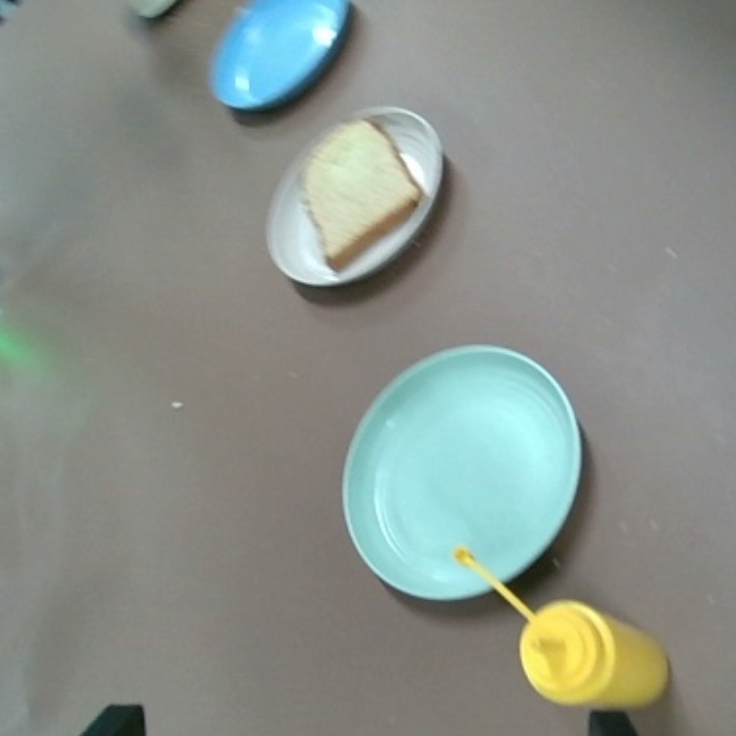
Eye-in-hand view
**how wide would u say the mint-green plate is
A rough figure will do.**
roughly 0.20 m

